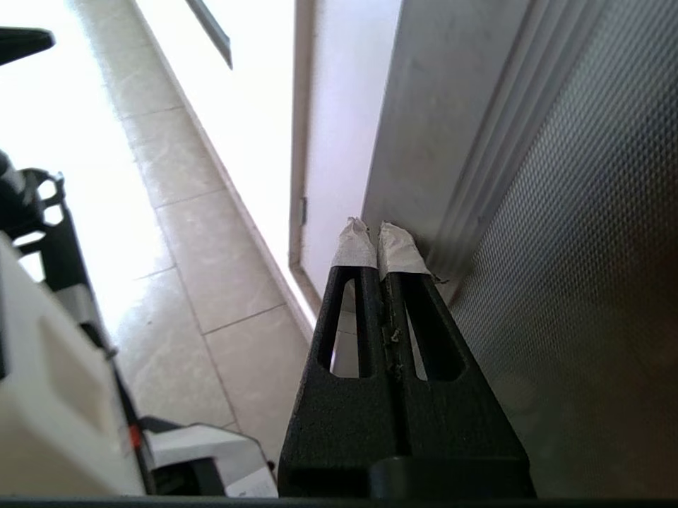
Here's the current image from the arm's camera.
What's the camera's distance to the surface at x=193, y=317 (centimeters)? I'd say 146.9 cm.
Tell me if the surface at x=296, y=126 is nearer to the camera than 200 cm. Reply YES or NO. YES
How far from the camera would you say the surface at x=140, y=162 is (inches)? Roughly 74.9 in.
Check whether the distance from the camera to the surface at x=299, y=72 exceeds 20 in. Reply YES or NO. YES
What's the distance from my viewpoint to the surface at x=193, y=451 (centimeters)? Looks like 117.0 cm.
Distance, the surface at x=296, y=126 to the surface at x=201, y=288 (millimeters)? Best guess: 759 mm.
